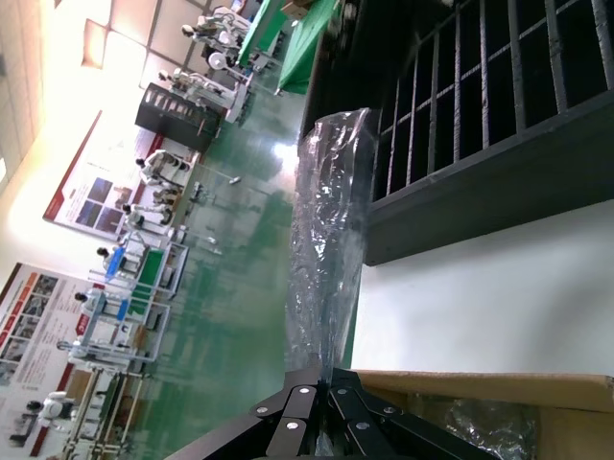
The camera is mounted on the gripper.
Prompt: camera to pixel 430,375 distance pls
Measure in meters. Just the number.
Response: 0.32

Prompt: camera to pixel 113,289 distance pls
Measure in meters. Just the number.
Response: 6.04

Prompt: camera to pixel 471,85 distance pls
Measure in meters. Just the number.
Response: 0.49

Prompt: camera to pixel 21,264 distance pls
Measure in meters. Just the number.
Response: 6.07

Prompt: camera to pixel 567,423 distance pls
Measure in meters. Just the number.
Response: 0.36

